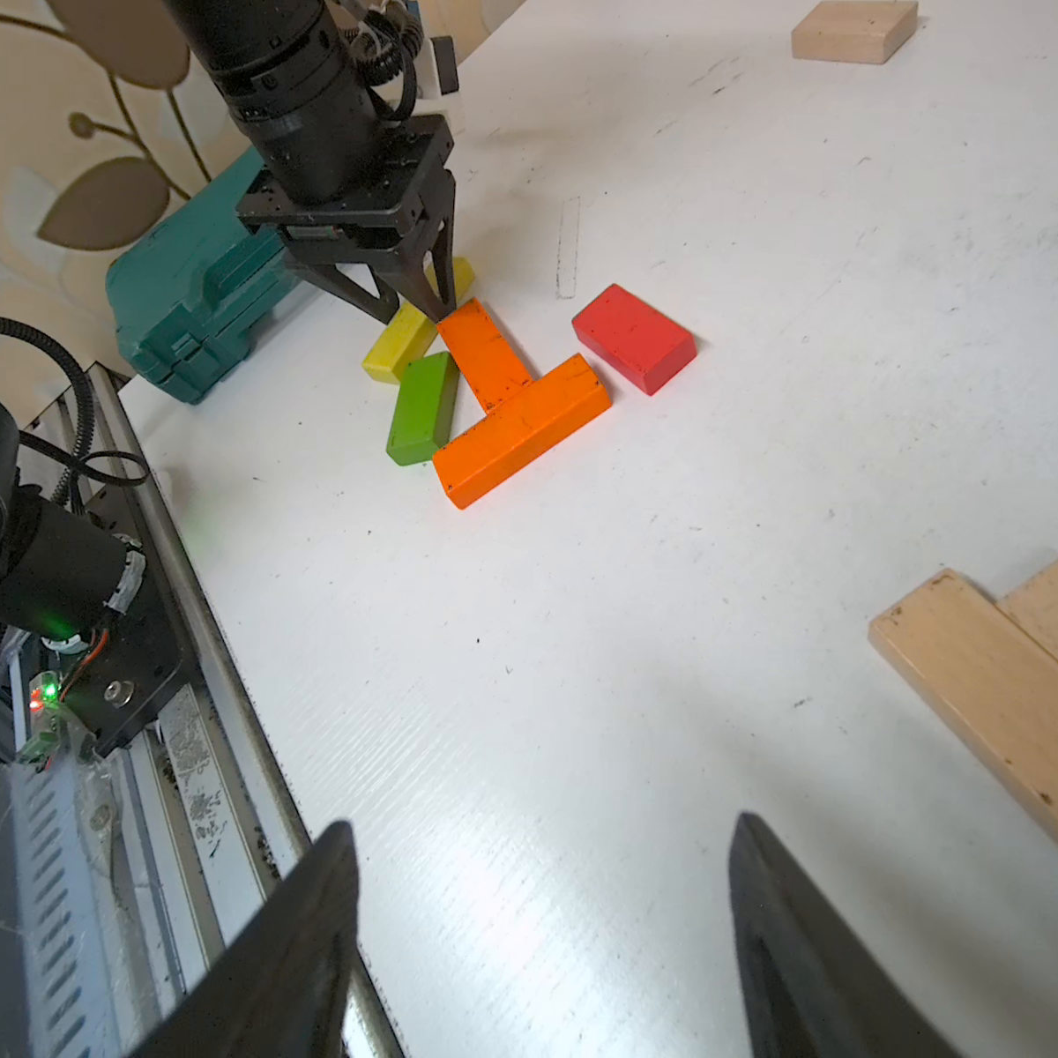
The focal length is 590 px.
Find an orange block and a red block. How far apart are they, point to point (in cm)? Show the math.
Orange block: pixel (557, 402), depth: about 28.3 cm
Red block: pixel (646, 346), depth: about 27.5 cm
Offset in the image plane: about 4.6 cm
Depth offset = 28.3 - 27.5 = 0.8 cm
Distance = sqrt(offset in the image plane^2 + depth offset^2) = sqrt(4.6^2 + 0.8^2) = 4.7 cm
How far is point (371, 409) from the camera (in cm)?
36.2
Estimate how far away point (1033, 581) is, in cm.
17.2
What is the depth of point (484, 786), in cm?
22.1
